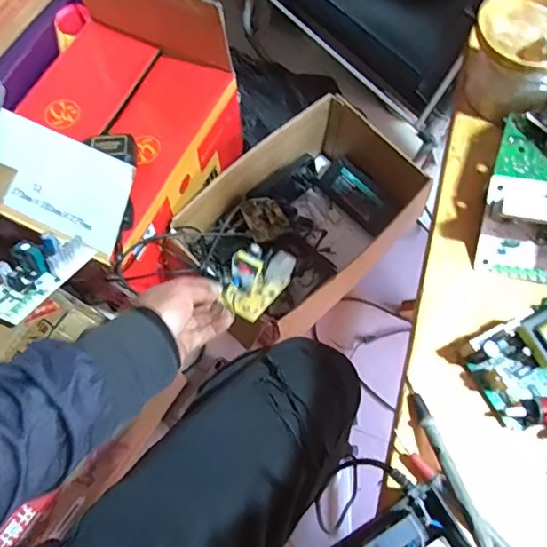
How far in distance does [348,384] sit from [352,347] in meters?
0.439

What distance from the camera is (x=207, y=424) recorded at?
49.2 cm

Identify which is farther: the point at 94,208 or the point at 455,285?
the point at 94,208

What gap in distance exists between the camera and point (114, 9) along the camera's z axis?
2.456 feet

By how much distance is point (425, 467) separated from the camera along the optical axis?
1.156ft

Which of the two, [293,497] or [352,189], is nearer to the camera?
[293,497]

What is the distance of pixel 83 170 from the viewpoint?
717mm

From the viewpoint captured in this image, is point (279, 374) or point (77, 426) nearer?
point (77, 426)

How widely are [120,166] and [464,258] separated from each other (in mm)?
473

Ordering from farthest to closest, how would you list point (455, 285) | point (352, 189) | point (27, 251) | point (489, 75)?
point (352, 189) > point (27, 251) > point (489, 75) > point (455, 285)

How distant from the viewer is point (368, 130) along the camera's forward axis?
0.953 metres

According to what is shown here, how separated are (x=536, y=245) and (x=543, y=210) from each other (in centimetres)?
3.5

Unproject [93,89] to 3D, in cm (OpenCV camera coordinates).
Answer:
(-29.5, -30.2, 83.9)

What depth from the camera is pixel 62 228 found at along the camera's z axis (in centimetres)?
72.3

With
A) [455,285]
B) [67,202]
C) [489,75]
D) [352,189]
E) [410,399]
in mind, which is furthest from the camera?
[352,189]

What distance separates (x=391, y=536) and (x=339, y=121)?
819 mm

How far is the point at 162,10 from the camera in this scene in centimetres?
72.9

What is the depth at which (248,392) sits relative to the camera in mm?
501

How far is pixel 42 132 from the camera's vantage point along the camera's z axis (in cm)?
73.0

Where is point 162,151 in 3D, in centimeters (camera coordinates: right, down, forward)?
(-17.3, -19.0, 79.6)

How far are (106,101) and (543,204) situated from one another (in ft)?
2.264

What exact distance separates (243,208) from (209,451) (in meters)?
0.502

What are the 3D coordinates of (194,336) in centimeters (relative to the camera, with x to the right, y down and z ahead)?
(-8.9, 7.1, 57.0)
